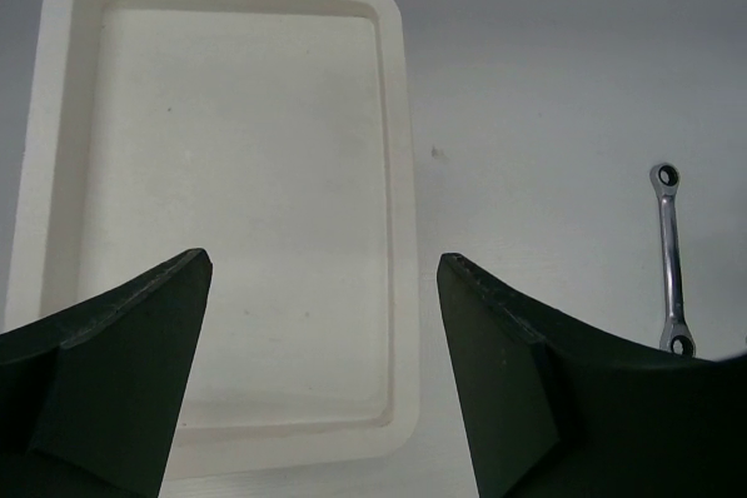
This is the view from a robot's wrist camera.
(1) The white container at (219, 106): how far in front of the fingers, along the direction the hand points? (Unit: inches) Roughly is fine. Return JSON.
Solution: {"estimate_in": 6}
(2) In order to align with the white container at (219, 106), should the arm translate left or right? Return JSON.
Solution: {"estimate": "left"}
